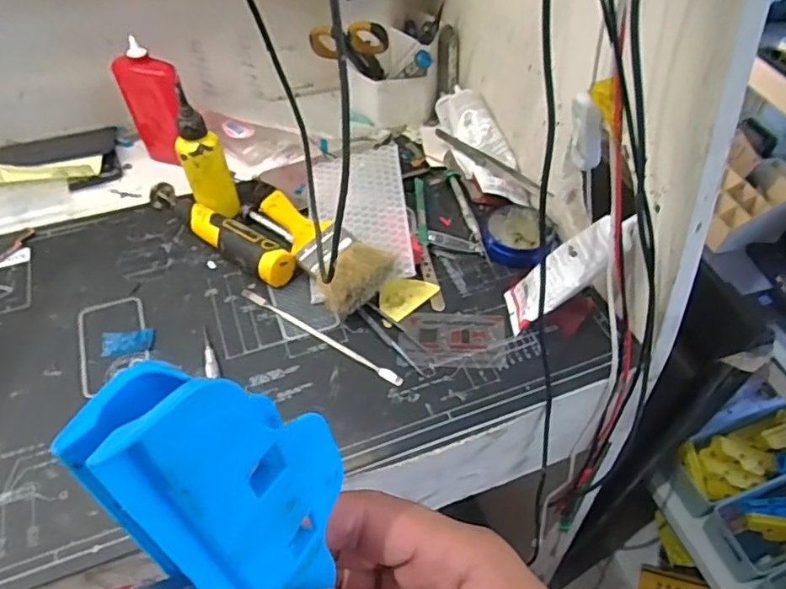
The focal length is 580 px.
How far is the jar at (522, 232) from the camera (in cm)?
52.9
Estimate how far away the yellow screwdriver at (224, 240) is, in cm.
51.2
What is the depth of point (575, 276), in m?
0.432
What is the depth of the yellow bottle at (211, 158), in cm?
49.4
